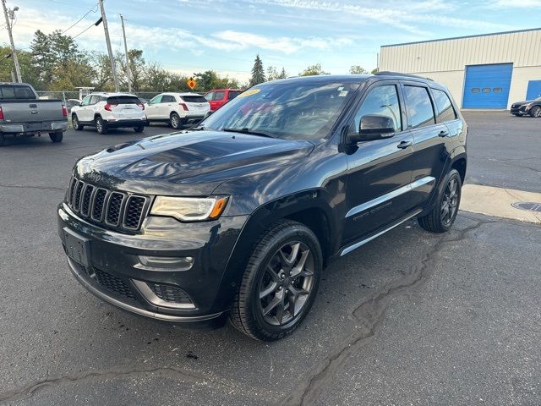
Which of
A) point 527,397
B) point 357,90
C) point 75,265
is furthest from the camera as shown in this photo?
point 357,90

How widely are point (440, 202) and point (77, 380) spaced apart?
3.98 m

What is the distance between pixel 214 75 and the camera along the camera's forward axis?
176 feet

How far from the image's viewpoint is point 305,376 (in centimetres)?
238

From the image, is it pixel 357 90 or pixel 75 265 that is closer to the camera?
pixel 75 265

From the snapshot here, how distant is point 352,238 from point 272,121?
3.99ft

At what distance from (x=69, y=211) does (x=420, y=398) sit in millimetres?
2547

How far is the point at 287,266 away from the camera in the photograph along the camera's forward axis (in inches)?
104

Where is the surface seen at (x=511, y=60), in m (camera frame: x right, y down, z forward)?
(21.76, -12.84, 34.97)

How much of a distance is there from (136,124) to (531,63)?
114ft

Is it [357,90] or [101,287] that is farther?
[357,90]

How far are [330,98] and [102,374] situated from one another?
2.66 metres

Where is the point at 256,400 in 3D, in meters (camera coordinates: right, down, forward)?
(-0.08, 1.12, 2.20)

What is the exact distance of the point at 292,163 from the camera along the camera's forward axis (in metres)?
2.63

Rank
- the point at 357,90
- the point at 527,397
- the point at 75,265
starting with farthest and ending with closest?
the point at 357,90, the point at 75,265, the point at 527,397

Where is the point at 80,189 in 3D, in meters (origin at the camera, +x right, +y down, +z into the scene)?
(-1.30, -0.10, 2.66)

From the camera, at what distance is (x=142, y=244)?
2162 millimetres

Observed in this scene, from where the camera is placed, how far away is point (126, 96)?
50.8 feet

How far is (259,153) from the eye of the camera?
2646 millimetres

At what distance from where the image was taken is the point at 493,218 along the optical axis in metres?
5.36

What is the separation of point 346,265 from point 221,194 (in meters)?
2.09

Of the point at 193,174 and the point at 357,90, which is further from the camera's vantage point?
the point at 357,90

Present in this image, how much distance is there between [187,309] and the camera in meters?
2.24
